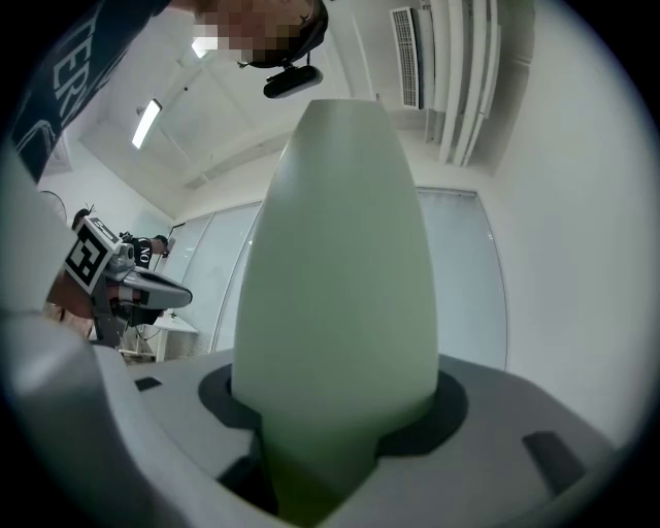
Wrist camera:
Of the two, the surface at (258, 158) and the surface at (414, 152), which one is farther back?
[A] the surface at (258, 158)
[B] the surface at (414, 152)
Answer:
[A] the surface at (258, 158)
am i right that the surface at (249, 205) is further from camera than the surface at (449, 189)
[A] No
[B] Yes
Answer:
[B] Yes
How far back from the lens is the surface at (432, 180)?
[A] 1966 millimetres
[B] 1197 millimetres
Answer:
[B] 1197 millimetres
